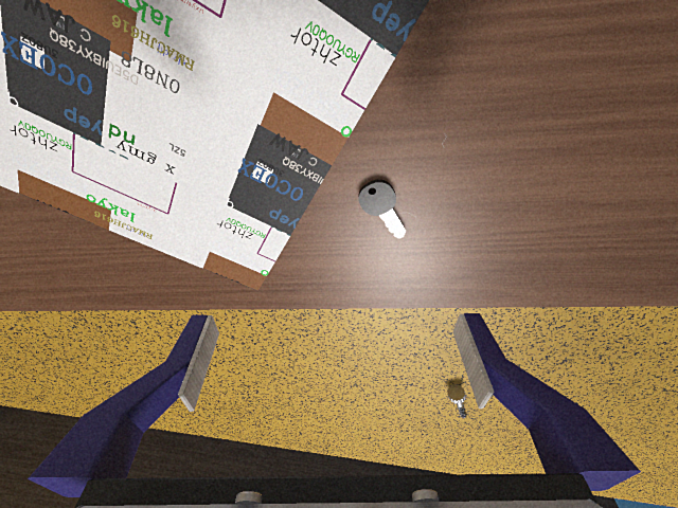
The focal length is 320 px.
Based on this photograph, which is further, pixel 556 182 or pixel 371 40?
pixel 556 182

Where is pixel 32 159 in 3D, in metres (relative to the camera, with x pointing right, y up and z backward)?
(-0.155, 0.048, -0.160)

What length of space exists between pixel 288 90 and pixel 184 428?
37.3 centimetres

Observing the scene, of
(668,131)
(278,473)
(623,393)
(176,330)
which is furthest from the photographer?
(278,473)

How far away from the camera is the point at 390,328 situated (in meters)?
0.230

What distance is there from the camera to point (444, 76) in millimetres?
129

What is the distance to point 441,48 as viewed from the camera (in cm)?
12.3

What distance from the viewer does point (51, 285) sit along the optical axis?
21.8 centimetres

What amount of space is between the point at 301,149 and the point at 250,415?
0.287 m

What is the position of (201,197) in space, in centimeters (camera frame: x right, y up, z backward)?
(-7.3, 3.0, -16.9)

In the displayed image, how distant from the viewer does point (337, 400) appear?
0.299 metres

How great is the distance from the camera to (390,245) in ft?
0.601

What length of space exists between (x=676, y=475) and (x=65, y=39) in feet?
2.146

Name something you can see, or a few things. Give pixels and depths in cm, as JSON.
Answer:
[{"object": "bolt", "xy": [458, 397], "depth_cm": 26.2}, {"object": "key", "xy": [381, 204], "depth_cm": 16.3}]

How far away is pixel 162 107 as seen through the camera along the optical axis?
5.58 inches

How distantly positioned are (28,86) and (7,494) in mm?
554

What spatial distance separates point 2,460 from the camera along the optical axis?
434mm

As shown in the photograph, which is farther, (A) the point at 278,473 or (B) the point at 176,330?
(A) the point at 278,473
